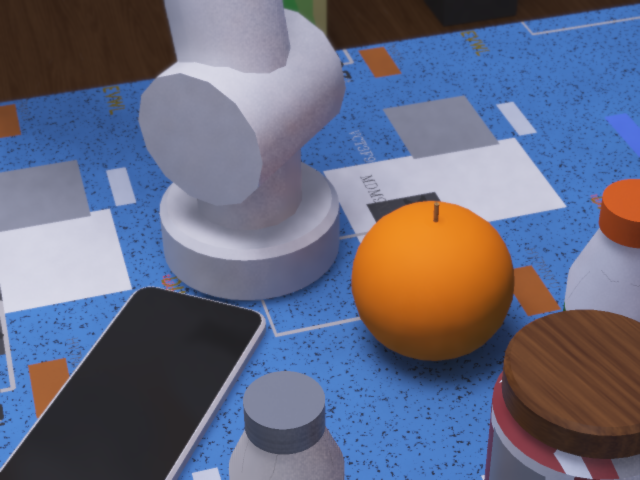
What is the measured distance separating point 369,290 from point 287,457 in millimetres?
165

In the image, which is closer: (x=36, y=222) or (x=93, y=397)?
(x=93, y=397)

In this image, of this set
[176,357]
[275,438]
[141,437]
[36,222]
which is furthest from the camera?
[36,222]

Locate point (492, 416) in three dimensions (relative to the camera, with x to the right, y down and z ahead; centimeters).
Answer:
(6.1, 6.3, 45.8)

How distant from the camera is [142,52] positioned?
2.73 m

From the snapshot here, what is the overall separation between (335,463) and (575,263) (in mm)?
142

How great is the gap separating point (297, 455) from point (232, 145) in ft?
0.68

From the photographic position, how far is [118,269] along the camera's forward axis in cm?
71.3

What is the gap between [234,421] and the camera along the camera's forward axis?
0.62 meters

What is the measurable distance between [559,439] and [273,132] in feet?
0.84

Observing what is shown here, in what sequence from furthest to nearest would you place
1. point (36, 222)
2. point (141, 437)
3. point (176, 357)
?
point (36, 222), point (176, 357), point (141, 437)

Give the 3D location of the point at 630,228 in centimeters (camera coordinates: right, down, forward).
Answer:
(12.3, -0.5, 51.1)

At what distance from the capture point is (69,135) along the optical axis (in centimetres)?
82.1

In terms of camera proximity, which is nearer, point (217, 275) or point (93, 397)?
point (93, 397)

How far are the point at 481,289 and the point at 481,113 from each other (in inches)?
9.92

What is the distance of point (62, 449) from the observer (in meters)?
0.59

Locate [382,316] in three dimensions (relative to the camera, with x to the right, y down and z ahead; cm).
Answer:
(3.0, 3.7, 61.7)

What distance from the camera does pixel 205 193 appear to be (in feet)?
2.16

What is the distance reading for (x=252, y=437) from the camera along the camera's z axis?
1.538 ft

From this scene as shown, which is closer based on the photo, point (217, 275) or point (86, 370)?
point (86, 370)

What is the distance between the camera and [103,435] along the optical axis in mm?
602

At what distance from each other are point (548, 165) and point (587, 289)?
264 millimetres

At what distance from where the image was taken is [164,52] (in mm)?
2726
